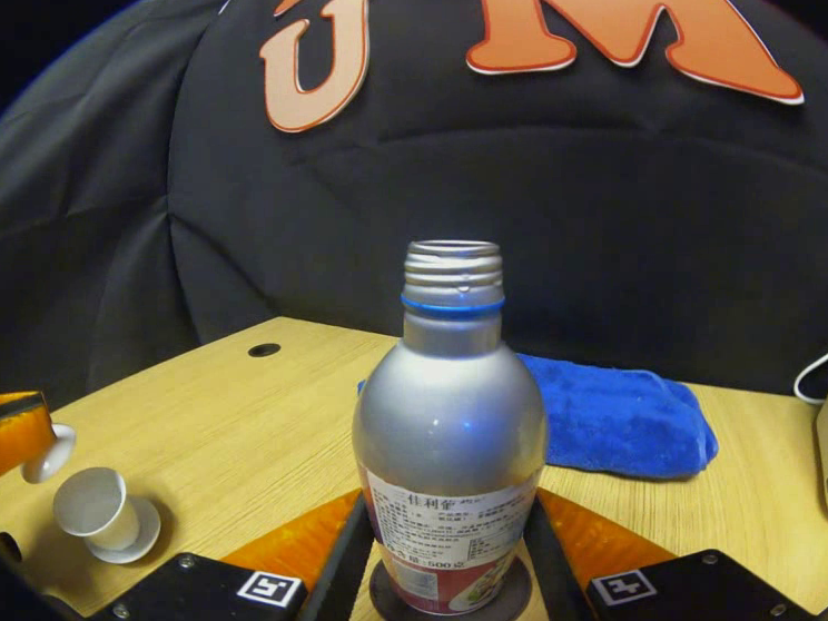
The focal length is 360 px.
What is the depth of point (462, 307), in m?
0.083
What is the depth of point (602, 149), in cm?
24.4
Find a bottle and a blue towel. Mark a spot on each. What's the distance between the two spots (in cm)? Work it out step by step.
Bottle: at (449, 415), depth ~ 8.4 cm
Blue towel: at (627, 421), depth ~ 24.4 cm
Offset in the image plane ~ 14.6 cm
Depth offset = 24.4 - 8.4 = 16.0 cm
Total distance = sqrt(offset in the image plane**2 + depth offset**2) = sqrt(14.6**2 + 16.0**2) = 21.7 cm
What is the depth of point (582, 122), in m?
0.238
